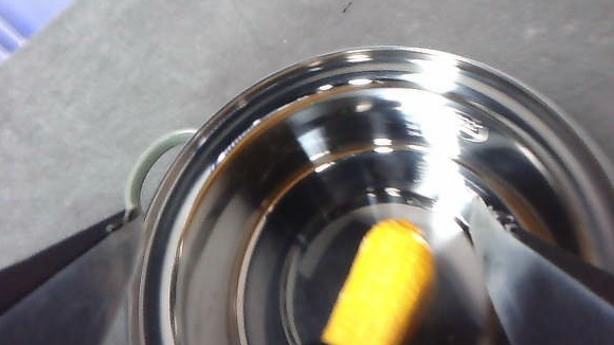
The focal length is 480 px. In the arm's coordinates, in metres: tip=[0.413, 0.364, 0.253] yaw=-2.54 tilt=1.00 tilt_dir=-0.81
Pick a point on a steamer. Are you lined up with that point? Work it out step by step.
Steamer: at (239, 192)
Going straight down, the gripper lands at: (371, 330)
Offset right in the picture ≈ -0.076 m
Offset up in the picture ≈ 0.082 m
Picture right, in the arm's axes = (cos(yaw), sin(yaw)) = (cos(-2.54), sin(-2.54)) = (-0.824, -0.566)
Picture up, in the arm's axes = (-sin(yaw), cos(yaw)) = (0.566, -0.824)
Move = offset right × picture right + offset up × picture up = -0.076 × (-0.824, -0.566) + 0.082 × (0.566, -0.824) = (0.109, -0.025) m
New position = tip + move = (0.413, 0.364) + (0.109, -0.025) = (0.522, 0.339) m
Length of the move = √(0.109² + (-0.025)²) = 0.112 m
Lined up (within 0.02 m)? 0.112 ≥ 0.02, so no
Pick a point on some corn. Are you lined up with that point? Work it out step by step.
Corn: at (382, 298)
Going straight down, the gripper lands at: (371, 330)
Offset right in the picture ≈ 0.007 m
Offset up in the picture ≈ 0.014 m
Picture right, in the arm's axes = (cos(yaw), sin(yaw)) = (cos(-2.54), sin(-2.54)) = (-0.824, -0.566)
Picture up, in the arm's axes = (-sin(yaw), cos(yaw)) = (0.566, -0.824)
Move = offset right × picture right + offset up × picture up = 0.007 × (-0.824, -0.566) + 0.014 × (0.566, -0.824) = (0.002, -0.015) m
New position = tip + move = (0.413, 0.364) + (0.002, -0.015) = (0.415, 0.349) m
Length of the move = √(0.002² + (-0.015)²) = 0.015 m
Lined up (within 0.02 m)? 0.015 < 0.02, so yes
